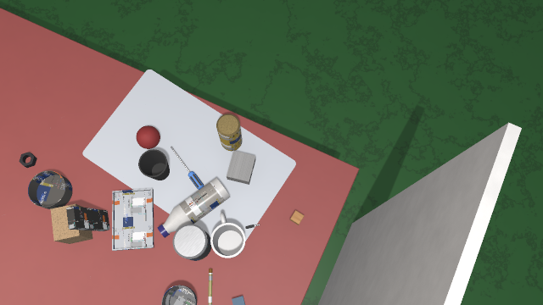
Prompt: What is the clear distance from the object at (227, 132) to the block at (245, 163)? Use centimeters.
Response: ~0.7 cm

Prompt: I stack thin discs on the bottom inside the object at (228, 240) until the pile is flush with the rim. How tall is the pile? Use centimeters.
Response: ~8.1 cm

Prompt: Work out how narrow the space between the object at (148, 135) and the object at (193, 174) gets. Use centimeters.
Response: ~2.9 cm

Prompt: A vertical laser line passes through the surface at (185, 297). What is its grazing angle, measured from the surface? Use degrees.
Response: ~90°

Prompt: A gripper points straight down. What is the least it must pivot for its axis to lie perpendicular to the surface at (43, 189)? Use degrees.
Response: ~1°

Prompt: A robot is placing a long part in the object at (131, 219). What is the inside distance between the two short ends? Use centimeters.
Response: ~13.4 cm

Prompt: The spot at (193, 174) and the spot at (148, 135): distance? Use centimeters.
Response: ~14.0 cm

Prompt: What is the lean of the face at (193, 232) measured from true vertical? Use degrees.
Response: ~90°

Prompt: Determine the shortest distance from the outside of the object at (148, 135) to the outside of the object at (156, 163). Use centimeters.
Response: ~2.8 cm

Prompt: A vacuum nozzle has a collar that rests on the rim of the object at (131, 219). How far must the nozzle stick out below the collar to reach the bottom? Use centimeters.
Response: ~1.1 cm

